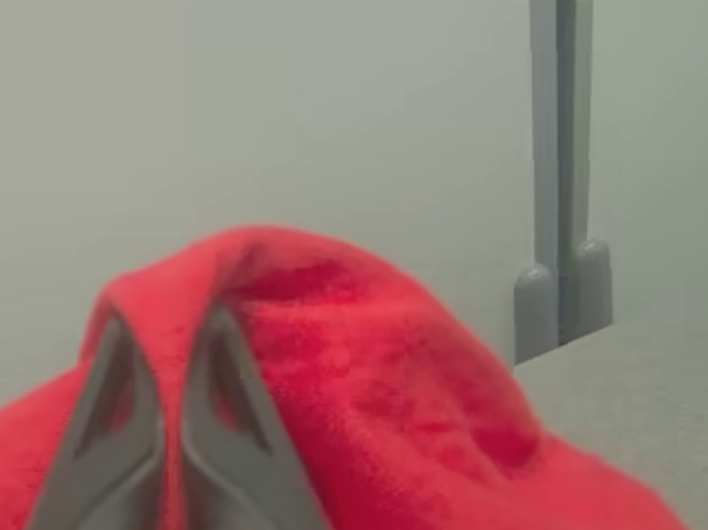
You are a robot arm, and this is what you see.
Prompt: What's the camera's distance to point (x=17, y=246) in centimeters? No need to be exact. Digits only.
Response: 55

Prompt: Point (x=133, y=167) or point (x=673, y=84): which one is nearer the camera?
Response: point (x=133, y=167)

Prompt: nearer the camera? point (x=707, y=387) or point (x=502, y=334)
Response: point (x=707, y=387)

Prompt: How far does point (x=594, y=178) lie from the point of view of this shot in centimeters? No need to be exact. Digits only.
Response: 81

